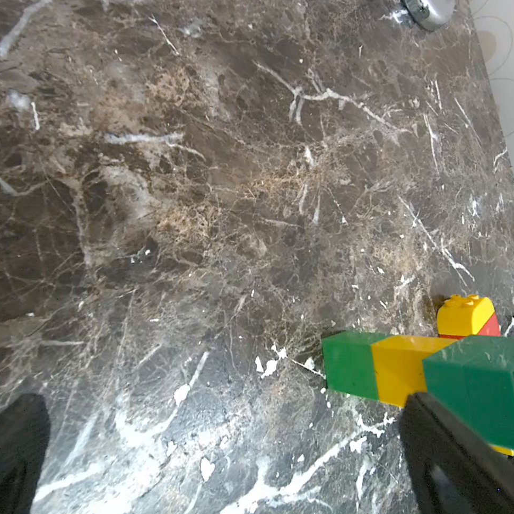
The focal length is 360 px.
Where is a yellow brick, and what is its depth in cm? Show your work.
Pixel: (465, 314)
Edge pixels: (438, 316), (491, 316)
Apparent size = 491 - 438 = 53 px
Actual size ≈ 5.0 cm
Distance from the camera = focal length · actual size / apparent size = 360 · 5.0 / 53 = 34.0 cm
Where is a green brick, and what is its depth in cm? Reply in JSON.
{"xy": [349, 365], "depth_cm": 23.4}
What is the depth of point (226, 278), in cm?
21.2
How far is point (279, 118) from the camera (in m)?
0.27
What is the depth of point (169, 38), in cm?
21.8
